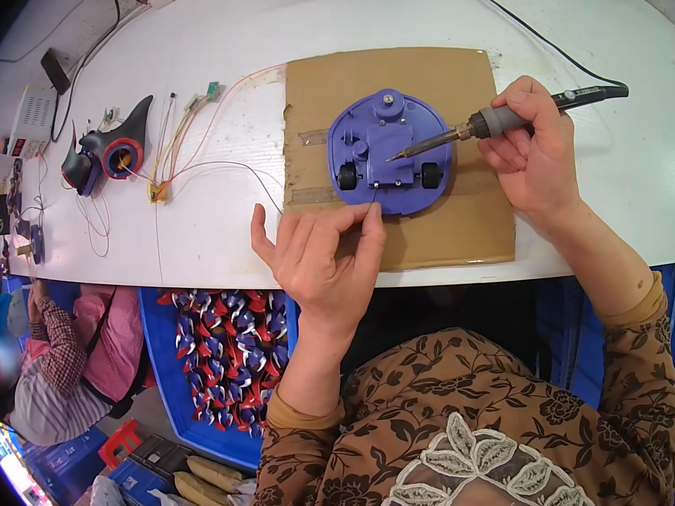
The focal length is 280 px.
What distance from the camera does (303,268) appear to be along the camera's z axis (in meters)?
0.190

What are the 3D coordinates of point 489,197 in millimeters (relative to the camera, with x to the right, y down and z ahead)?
(139, -52, 225)

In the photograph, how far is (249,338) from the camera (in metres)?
0.580

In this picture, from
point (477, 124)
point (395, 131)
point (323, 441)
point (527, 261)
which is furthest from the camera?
point (323, 441)

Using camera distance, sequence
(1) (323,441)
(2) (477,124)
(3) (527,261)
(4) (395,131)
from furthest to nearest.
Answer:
(1) (323,441)
(3) (527,261)
(4) (395,131)
(2) (477,124)

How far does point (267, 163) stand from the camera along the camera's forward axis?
26.5 centimetres

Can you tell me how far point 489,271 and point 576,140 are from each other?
0.613 feet

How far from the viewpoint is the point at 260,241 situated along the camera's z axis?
0.771 ft

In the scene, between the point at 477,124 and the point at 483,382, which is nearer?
the point at 477,124

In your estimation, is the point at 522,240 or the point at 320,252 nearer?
the point at 320,252

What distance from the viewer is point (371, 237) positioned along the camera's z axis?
210mm

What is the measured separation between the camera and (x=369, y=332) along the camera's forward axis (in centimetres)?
48.4

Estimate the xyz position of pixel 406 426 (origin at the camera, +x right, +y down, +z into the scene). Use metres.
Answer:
(0.061, 0.165, 0.220)

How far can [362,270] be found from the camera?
0.692ft

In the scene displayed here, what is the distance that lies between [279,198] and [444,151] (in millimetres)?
160

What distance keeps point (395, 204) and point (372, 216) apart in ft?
0.100

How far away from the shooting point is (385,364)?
0.352 meters

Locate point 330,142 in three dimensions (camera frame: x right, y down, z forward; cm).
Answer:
(-0.8, -9.7, 23.0)

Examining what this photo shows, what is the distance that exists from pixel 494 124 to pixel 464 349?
0.894ft

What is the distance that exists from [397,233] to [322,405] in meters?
0.204

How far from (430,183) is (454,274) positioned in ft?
0.294

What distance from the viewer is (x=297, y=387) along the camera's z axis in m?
0.268

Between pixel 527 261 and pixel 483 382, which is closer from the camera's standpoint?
pixel 527 261
